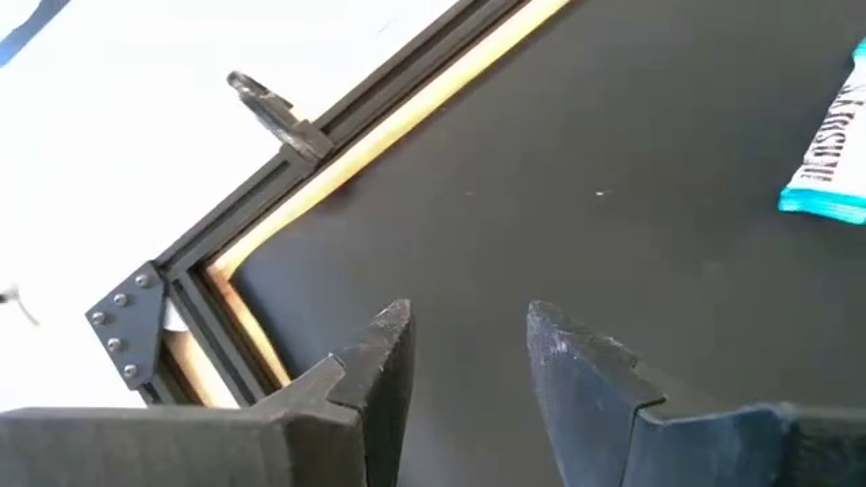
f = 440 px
Operator: From the jaws, how far left or right is the blue-and-white candy wrapper at (826, 190)?
Robot: right: 7.1 inches
Operator: Approach-axis distance from fingertips to the blue-and-white candy wrapper at (826, 190), please.
Robot: approximately 4.5 inches
